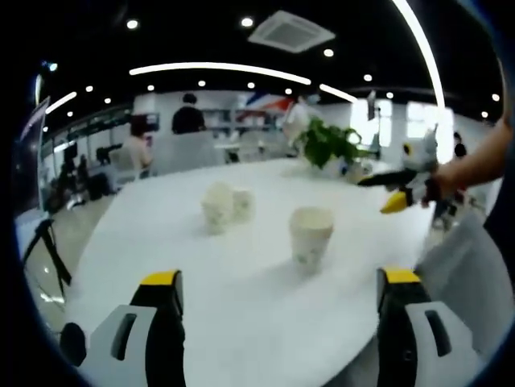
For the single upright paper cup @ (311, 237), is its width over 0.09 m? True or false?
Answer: false
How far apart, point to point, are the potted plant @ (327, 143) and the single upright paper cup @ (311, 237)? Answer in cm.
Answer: Around 63.4 cm.
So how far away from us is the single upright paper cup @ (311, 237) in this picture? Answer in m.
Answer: It's roughly 0.236 m from the lens.
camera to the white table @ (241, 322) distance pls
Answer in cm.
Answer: The camera is 18.2 cm from the white table @ (241, 322).
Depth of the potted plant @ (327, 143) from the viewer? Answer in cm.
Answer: About 75.3 cm.
